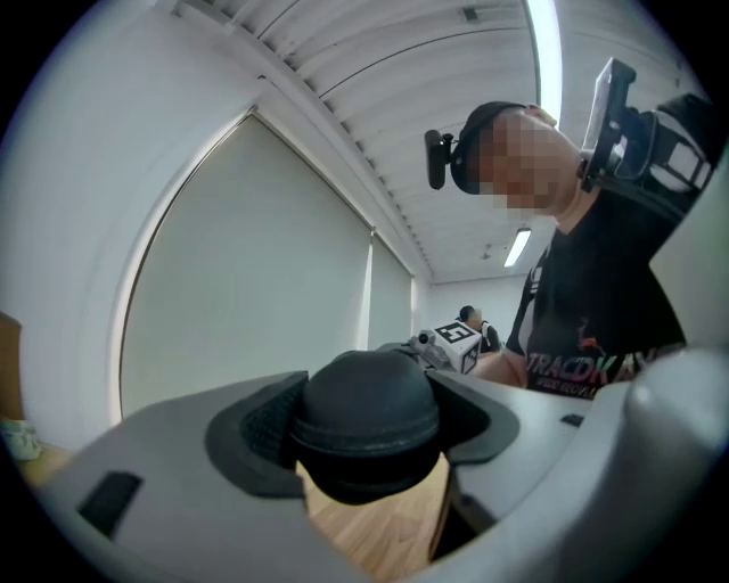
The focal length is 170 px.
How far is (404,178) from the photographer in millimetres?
1720

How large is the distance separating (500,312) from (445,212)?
2601 mm

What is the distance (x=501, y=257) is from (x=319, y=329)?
3570 millimetres

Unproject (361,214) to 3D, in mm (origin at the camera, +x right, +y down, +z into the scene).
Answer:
(-45, -867, 1881)

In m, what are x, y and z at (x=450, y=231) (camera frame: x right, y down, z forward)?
(1.346, -0.922, 2.481)

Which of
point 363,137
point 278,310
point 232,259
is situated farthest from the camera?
point 363,137

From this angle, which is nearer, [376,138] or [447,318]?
[376,138]

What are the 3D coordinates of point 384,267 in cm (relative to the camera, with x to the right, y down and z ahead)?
(26.1, -31.4, 234.2)

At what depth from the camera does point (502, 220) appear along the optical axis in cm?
202.5

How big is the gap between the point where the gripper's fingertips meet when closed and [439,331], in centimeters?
20.5

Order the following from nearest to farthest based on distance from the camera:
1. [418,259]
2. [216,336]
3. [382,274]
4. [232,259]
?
[216,336], [232,259], [382,274], [418,259]

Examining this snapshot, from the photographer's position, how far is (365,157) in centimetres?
148.1

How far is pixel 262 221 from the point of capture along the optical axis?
85.6 centimetres

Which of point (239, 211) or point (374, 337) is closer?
point (239, 211)

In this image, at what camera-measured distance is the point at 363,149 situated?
56.29 inches

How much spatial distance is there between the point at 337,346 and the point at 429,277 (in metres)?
3.263

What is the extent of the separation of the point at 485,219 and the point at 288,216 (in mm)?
2545

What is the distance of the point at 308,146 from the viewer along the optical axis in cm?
109.0

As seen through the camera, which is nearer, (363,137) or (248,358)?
(248,358)

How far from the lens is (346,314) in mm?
1507

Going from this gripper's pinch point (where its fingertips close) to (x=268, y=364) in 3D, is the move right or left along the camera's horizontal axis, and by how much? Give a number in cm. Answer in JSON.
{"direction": "left", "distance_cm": 52.6}

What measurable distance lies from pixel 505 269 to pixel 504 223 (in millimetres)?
1597

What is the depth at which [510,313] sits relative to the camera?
301.3 cm

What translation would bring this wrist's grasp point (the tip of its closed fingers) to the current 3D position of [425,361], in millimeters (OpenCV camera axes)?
(87, 61, 143)

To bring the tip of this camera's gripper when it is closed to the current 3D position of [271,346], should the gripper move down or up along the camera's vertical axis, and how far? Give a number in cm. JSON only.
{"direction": "down", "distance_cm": 25.8}

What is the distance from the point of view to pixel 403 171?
1.637m

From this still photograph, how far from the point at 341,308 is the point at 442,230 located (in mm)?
2069
